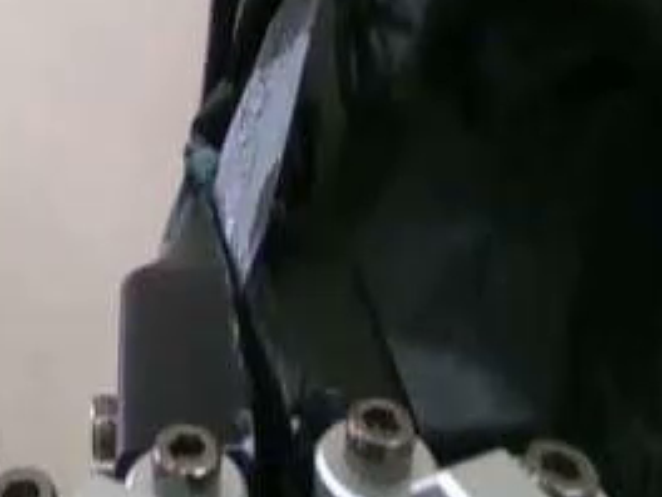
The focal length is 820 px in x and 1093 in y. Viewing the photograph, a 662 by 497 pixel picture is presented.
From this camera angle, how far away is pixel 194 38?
0.505m

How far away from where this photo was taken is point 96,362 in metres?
0.640

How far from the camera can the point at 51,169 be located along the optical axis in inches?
23.29

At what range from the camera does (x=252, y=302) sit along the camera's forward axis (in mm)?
113

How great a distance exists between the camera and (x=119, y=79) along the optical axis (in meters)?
0.538

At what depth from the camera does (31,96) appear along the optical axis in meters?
0.577
